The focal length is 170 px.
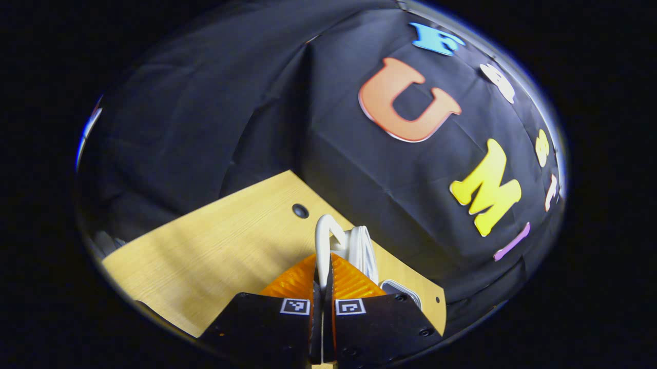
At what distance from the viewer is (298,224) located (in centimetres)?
36.2

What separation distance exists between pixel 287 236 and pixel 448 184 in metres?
0.474

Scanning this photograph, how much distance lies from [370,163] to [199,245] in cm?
44.2

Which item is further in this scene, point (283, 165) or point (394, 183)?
point (283, 165)

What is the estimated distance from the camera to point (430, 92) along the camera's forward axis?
32.6 cm

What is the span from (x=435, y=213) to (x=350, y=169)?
1.044 ft

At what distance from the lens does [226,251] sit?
7.71 inches

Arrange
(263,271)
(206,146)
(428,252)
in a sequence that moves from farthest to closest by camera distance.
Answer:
(428,252) → (206,146) → (263,271)

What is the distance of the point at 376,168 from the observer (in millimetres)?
438

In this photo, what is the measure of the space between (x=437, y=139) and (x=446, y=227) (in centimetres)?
33.2

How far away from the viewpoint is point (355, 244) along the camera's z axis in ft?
0.537

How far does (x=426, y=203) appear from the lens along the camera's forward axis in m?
0.431

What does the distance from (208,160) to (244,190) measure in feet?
0.849

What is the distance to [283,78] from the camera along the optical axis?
36.7 centimetres

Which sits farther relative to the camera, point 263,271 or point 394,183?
point 394,183

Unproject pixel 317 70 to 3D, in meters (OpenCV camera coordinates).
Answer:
(-0.030, -0.381, 0.360)

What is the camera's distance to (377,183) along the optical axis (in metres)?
0.451

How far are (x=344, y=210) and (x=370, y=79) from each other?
1.528 ft

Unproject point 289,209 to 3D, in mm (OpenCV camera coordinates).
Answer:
(-92, 64, 379)

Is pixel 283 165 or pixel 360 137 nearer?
pixel 360 137

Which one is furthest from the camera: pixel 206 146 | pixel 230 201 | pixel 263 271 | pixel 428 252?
pixel 428 252

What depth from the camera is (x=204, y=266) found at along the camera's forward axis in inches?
5.94

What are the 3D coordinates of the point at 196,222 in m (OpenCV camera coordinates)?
(-0.210, 0.065, 0.193)
